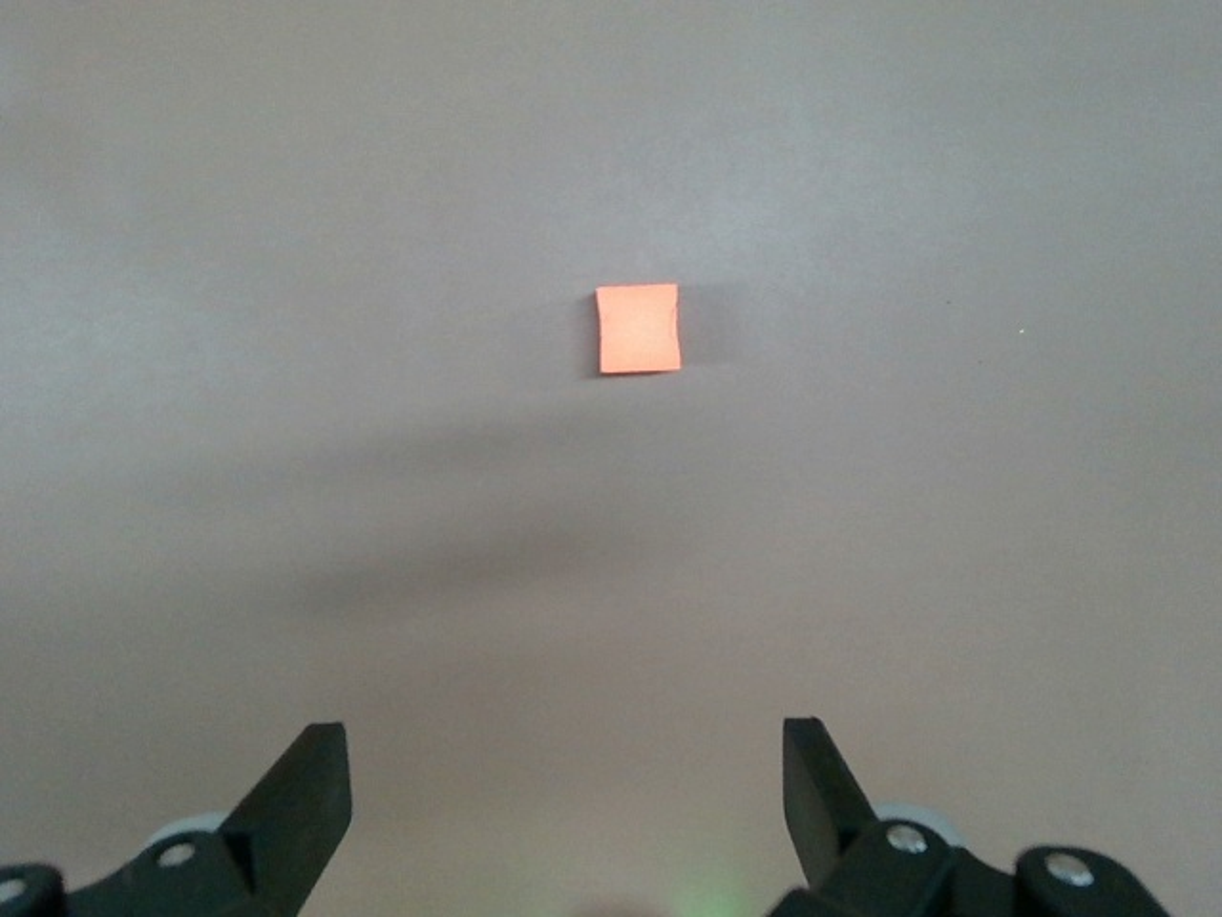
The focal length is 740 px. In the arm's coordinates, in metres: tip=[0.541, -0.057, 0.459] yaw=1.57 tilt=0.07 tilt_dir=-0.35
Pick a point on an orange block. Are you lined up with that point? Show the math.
Orange block: at (640, 331)
Spot straight below the gripper: (610, 431)
Error right in the image ≈ 0.024 m
Error up in the image ≈ 0.083 m
Image right, in the arm's axes = (cos(yaw), sin(yaw)) = (cos(1.57), sin(1.57)) = (0.001, 1.000)
Image up, in the arm's axes = (-sin(yaw), cos(yaw)) = (-1.000, 0.001)
Move = error right × image right + error up × image up = 0.024 × (0.001, 1.000) + 0.083 × (-1.000, 0.001) = (-0.083, 0.024) m
Target = tip + move = (0.541, -0.057) + (-0.083, 0.024) = (0.458, -0.033) m
Length of the move = √((-0.083)² + 0.024²) = 0.086 m
Lined up (within 0.02 m)? 0.086 ≥ 0.02, so no
